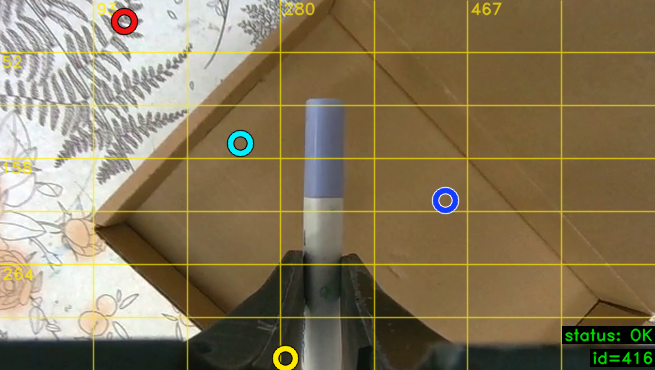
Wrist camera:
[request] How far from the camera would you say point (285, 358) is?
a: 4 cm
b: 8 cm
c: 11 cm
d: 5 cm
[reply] b
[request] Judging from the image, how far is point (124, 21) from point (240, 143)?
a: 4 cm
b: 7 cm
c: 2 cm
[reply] b
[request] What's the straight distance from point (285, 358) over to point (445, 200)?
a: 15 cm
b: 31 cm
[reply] a
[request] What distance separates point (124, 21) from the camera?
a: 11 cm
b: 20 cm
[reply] b
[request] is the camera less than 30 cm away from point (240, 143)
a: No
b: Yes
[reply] b
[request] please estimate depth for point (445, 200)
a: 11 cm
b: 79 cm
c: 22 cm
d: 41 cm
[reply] c
